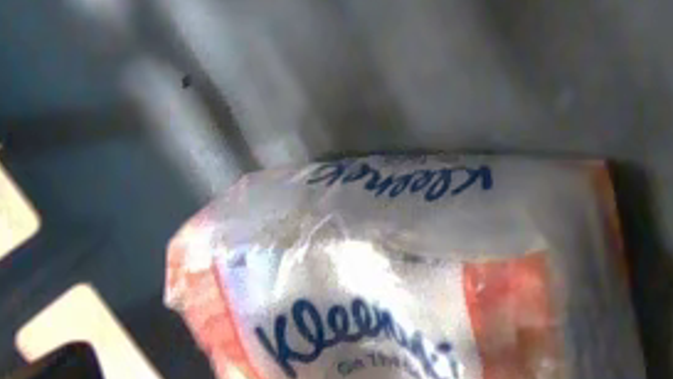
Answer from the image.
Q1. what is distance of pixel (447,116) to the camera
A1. About 0.101 metres from the camera.

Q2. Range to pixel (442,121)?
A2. 0.102 metres, roughly.

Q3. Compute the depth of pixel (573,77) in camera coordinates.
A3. The camera is 0.089 metres from pixel (573,77).

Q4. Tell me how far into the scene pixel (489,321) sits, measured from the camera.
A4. About 0.083 metres.

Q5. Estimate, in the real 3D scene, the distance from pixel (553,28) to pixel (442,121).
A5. About 0.021 metres.

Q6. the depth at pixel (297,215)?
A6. Approximately 0.099 metres.

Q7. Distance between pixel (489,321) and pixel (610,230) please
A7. My estimate is 0.018 metres.

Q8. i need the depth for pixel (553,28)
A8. About 0.087 metres.

